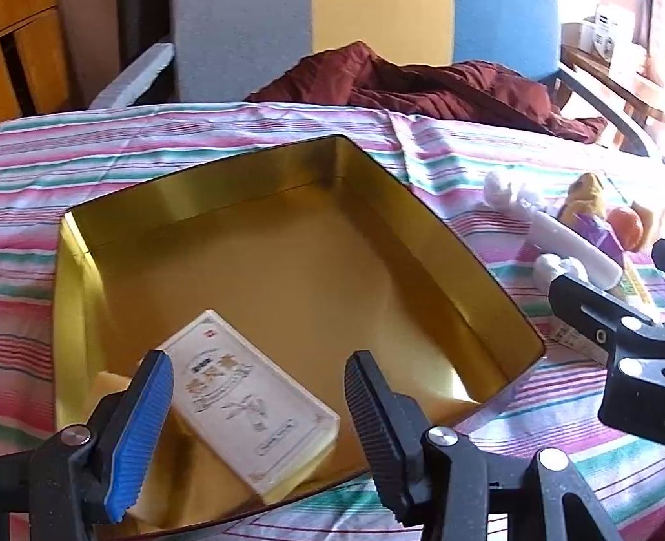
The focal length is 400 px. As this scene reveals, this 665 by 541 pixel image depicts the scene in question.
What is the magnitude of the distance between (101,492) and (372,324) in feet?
0.78

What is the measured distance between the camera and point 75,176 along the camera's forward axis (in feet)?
1.33

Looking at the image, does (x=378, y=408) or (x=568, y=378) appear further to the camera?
(x=568, y=378)

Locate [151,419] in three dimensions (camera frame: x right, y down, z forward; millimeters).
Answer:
(-47, 40, 93)

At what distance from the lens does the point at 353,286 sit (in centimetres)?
30.9

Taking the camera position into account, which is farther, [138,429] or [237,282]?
[237,282]

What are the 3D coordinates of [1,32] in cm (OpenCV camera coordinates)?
(-88.5, -67.2, 66.1)

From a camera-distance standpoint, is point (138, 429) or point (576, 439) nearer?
point (138, 429)

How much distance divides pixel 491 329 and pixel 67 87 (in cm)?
145.4

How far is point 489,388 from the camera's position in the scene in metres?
0.26

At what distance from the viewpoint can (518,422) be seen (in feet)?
0.78

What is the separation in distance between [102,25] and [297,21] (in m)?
0.74

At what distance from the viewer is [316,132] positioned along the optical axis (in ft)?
1.56

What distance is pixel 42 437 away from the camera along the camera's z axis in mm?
195

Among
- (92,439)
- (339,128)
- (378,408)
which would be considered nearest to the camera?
(92,439)

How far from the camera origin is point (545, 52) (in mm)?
922

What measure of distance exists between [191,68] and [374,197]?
0.85 meters

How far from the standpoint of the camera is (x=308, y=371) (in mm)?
257

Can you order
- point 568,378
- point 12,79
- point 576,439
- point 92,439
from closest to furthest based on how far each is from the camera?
point 92,439
point 576,439
point 568,378
point 12,79

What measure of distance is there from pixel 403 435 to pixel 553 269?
259mm

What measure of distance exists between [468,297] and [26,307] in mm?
363

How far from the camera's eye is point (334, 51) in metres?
0.63

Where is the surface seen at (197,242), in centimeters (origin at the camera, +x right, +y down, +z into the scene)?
(-11.7, -2.4, 33.2)
